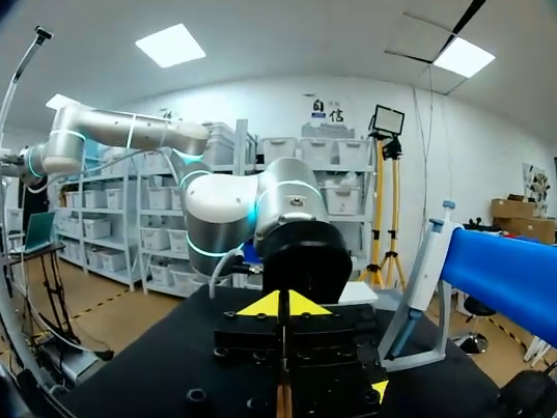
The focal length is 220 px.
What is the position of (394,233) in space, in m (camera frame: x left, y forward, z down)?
(-1.051, 1.779, 0.222)

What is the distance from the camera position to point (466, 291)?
0.160 metres

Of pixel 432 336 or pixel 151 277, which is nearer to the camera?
pixel 432 336

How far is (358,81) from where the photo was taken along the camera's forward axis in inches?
88.09

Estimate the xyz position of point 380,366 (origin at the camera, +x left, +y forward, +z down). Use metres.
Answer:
(-0.080, 0.127, 0.126)

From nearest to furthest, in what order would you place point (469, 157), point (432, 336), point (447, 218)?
point (447, 218) < point (432, 336) < point (469, 157)

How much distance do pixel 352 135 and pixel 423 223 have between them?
1314 mm

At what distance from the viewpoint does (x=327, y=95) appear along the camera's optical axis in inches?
90.08

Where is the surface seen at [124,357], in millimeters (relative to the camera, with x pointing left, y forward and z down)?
(300, 268, 282)

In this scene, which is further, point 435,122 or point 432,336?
point 435,122

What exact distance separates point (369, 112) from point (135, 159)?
2.796 m

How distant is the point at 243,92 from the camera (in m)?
2.414

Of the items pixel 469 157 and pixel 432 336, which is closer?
pixel 432 336

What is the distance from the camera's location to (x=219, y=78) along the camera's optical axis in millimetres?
2390

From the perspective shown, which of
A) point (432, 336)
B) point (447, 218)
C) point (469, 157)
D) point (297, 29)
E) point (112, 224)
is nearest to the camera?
point (447, 218)

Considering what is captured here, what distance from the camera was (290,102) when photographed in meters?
2.341

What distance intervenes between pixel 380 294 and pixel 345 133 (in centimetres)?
205.7

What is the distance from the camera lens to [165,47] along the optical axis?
5.054 ft

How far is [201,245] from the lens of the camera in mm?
308

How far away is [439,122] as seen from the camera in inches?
83.37

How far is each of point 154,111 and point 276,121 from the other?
184.9cm

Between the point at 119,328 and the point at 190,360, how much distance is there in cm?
169.8

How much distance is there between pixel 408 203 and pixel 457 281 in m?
2.363
